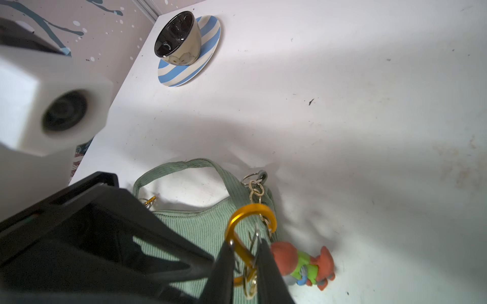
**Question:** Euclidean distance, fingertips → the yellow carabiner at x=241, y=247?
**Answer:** 7 mm

